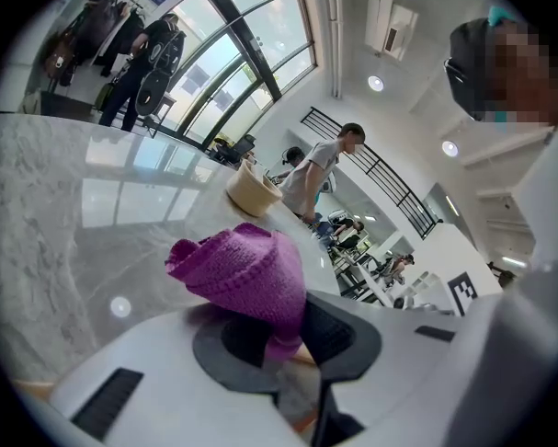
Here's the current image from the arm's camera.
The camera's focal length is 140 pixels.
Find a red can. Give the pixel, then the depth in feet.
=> Not in frame.
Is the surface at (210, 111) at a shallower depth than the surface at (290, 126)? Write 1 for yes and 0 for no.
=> 1
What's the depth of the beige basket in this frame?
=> 1 foot.
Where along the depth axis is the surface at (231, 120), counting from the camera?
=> 10 feet.
